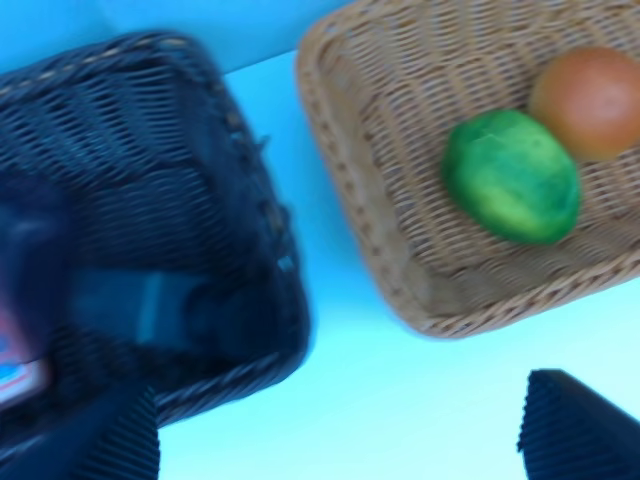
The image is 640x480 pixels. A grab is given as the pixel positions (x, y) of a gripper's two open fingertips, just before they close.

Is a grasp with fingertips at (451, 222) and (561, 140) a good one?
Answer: Yes

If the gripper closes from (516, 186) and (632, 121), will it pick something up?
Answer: No

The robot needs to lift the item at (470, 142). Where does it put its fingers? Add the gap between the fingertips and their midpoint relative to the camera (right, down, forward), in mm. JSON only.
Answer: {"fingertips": [[457, 228], [558, 135]], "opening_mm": 79, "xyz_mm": [104, -36, 348]}

